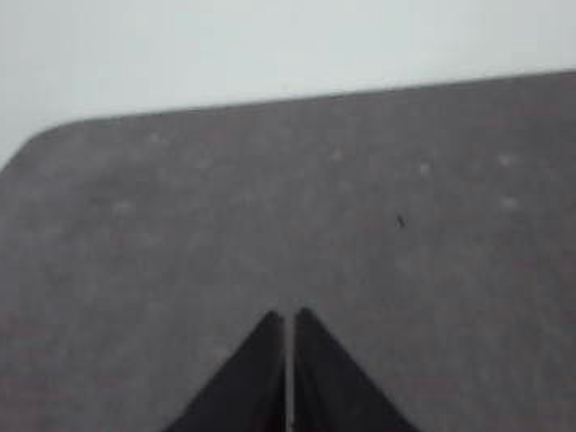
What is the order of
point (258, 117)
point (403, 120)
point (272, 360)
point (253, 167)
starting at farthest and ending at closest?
point (258, 117) → point (403, 120) → point (253, 167) → point (272, 360)

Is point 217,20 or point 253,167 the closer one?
point 253,167

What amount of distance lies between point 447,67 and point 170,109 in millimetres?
285

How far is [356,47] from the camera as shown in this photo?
713mm

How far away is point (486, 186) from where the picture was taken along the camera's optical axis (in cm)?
53.8

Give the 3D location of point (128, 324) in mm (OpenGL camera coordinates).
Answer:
(-93, -63, -437)

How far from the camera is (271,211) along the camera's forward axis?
0.54 metres

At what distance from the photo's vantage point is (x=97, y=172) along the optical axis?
0.65 meters

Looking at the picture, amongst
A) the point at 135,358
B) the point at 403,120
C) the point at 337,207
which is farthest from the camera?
the point at 403,120

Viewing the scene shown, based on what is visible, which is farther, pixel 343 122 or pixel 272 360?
pixel 343 122

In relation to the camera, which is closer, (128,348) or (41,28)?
(128,348)

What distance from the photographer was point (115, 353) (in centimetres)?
41.5

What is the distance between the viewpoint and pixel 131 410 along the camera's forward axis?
1.226 ft

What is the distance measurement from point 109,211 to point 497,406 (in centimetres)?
33.8

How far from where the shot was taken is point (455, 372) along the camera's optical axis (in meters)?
0.37

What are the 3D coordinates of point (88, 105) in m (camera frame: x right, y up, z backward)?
(-0.203, 0.112, -0.740)

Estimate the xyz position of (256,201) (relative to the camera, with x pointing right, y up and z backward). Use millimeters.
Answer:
(-24, 11, -559)

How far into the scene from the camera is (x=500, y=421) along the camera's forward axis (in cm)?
34.0

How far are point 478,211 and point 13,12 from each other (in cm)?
47.8

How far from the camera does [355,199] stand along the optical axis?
54.3 cm

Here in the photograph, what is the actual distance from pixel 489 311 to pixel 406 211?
125 mm

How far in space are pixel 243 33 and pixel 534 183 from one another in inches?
12.69

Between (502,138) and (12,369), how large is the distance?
16.23 inches
